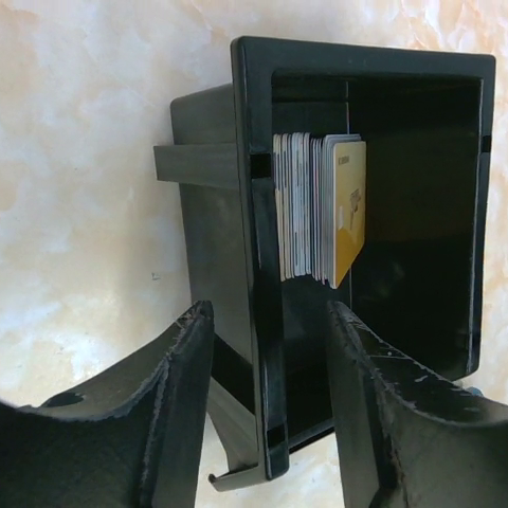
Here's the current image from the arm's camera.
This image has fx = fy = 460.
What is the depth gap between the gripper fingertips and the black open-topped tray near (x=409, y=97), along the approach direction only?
10.2 cm
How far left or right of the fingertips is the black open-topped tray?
6.2 cm to the right
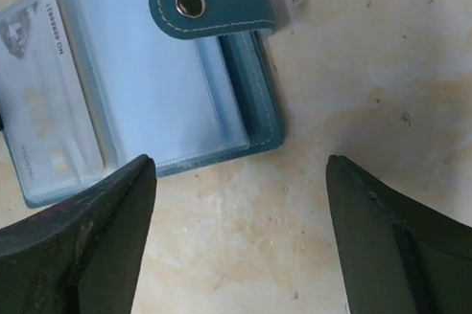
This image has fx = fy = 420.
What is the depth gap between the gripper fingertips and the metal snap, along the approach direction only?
2.5 cm
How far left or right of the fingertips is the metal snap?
1.6 cm to the left
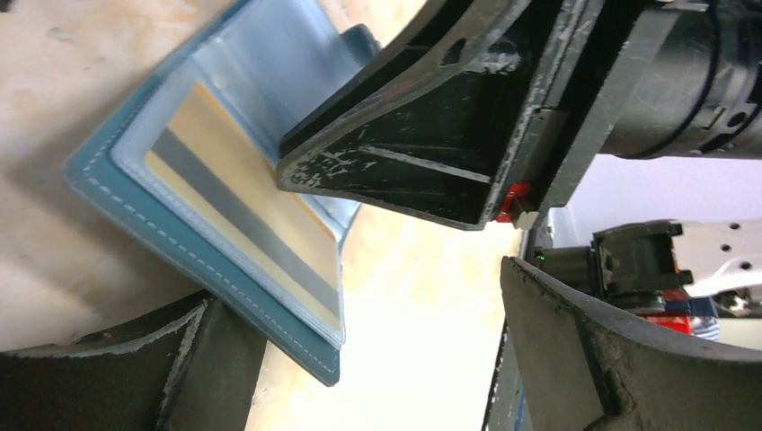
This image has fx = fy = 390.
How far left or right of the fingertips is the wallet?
5.4 cm to the left
